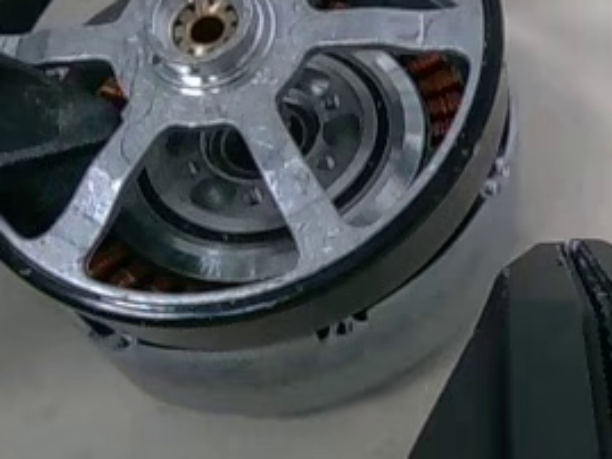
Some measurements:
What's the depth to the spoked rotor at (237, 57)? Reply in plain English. Around 12.6 centimeters.
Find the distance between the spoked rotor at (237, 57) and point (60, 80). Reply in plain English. I get 2.5 centimeters.
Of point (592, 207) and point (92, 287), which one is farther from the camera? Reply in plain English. Point (592, 207) sits farther back.
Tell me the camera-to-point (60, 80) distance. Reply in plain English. 13.1 centimeters from the camera.
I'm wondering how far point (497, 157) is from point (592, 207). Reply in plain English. Around 3.7 centimeters.
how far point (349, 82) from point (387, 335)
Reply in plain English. Estimated: 4.1 centimeters.
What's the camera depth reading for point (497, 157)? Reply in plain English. Its depth is about 13.7 centimeters.
